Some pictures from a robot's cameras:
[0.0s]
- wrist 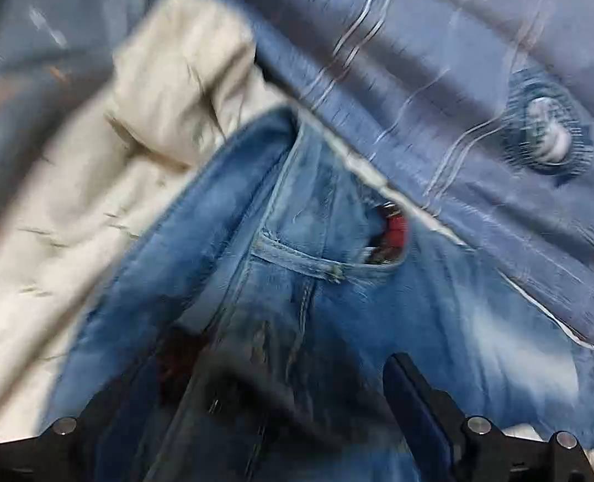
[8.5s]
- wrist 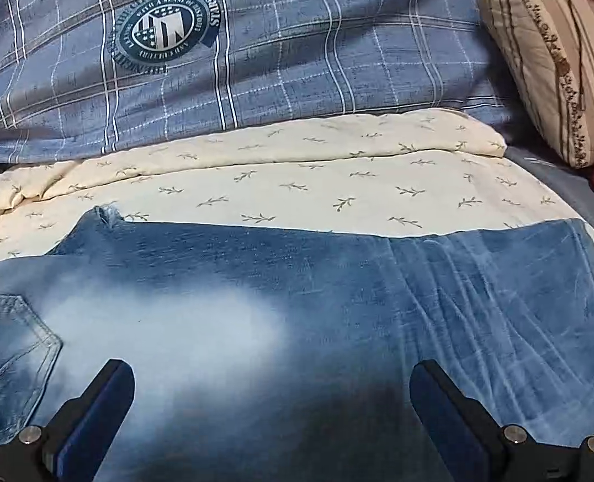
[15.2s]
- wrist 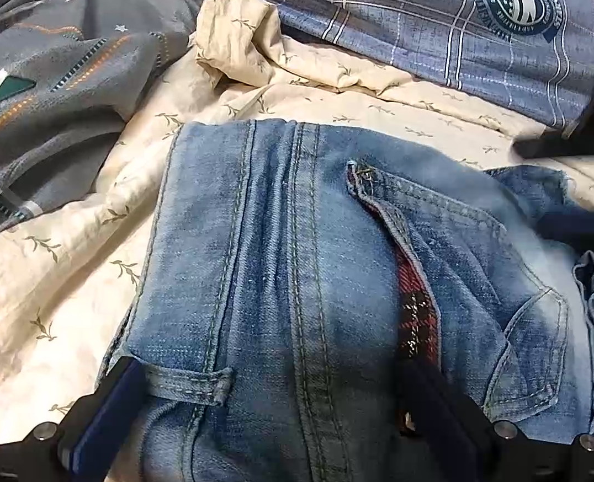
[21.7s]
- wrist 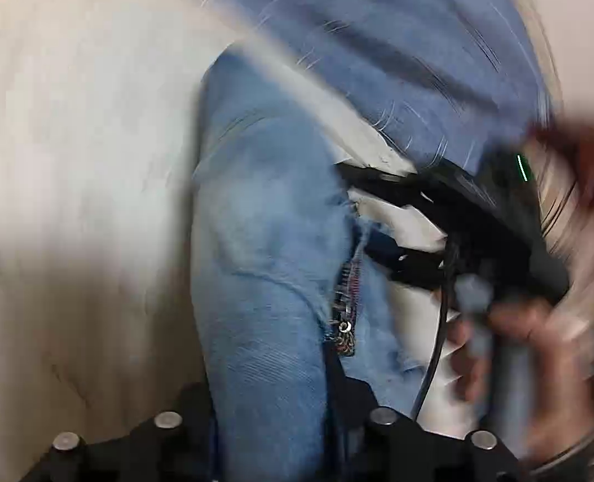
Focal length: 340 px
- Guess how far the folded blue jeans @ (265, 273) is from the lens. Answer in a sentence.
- The depth is 10.8 cm.
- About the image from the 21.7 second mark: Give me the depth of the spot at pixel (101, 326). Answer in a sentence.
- That's 11.9 cm.
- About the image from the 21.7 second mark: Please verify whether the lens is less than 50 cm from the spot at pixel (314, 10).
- Yes.
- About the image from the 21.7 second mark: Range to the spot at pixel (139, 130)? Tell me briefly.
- Estimated at 16.7 cm.
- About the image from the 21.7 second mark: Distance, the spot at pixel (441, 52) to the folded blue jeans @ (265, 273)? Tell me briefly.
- Best guess: 54.5 cm.
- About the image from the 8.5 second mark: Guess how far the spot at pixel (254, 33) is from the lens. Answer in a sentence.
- It's roughly 39.9 cm from the lens.
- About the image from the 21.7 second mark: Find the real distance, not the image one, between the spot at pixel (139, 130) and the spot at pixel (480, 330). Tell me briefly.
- Estimated: 23.6 cm.
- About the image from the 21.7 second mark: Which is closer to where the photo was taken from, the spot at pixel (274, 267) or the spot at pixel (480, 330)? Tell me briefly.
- The spot at pixel (274, 267).
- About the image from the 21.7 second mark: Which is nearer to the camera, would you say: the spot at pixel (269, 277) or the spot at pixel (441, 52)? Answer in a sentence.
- The spot at pixel (269, 277) is nearer the lens.
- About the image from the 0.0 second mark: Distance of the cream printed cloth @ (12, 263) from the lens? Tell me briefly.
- 11.0 cm or so.
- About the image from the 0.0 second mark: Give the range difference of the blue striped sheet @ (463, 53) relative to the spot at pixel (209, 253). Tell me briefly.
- Just about 10.5 cm.
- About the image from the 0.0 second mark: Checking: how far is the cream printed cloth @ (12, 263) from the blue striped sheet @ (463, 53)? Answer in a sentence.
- The distance is about 39.3 cm.
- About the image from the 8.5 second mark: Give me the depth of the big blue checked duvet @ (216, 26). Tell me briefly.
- Estimated at 39.1 cm.
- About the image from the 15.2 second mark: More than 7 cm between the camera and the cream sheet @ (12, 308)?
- Yes.
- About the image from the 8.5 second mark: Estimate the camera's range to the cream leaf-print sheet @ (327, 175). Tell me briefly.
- 32.4 cm or so.
